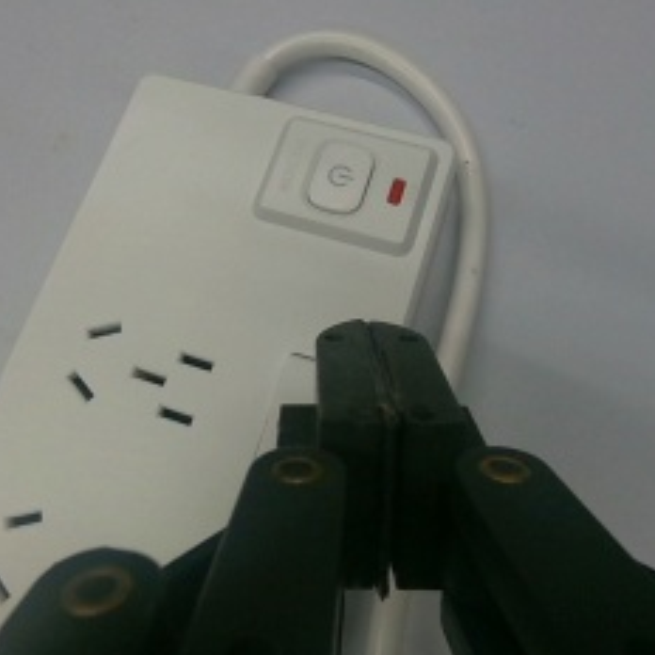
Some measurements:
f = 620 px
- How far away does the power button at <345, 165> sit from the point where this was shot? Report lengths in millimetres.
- 145 millimetres
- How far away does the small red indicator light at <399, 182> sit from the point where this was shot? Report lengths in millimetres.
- 143 millimetres
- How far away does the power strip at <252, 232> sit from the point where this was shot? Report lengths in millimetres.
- 145 millimetres
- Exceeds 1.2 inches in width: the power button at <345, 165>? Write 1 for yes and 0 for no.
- 0
